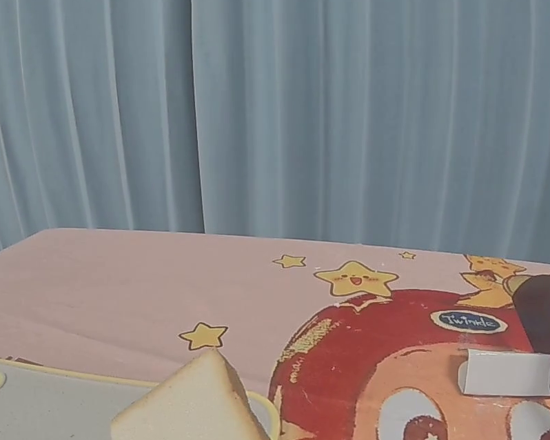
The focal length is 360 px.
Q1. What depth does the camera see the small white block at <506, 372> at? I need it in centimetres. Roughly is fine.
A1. approximately 19cm

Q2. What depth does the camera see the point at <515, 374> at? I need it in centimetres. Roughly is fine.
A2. approximately 19cm

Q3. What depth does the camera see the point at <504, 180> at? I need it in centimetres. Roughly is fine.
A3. approximately 80cm

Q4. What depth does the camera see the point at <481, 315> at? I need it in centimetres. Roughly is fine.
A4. approximately 28cm

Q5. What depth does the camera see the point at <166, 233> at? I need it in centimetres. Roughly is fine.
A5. approximately 50cm

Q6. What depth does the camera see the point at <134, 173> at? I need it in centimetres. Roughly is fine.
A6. approximately 106cm

